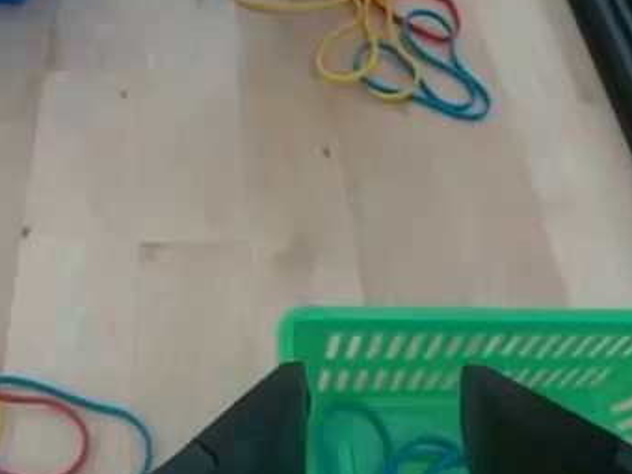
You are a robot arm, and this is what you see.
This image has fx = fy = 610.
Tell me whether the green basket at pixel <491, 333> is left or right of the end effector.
Right.
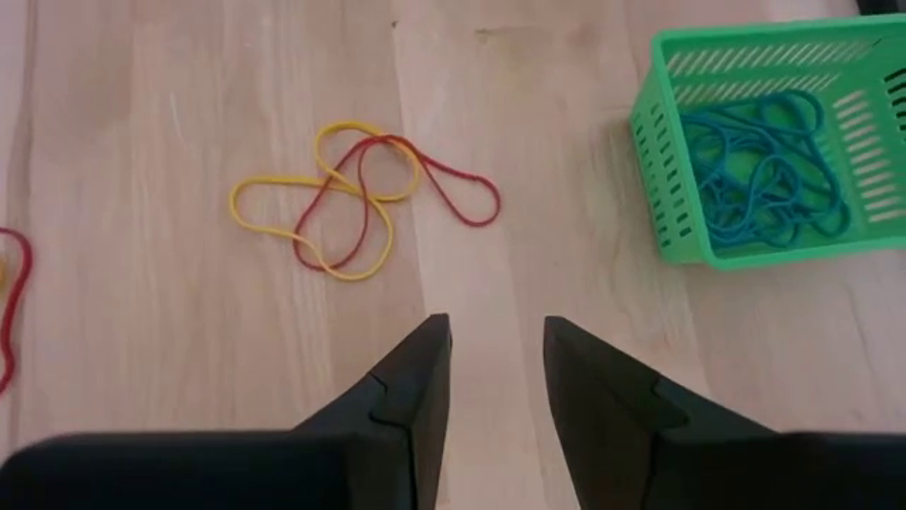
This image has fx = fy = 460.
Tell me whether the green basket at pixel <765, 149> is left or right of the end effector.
Right.
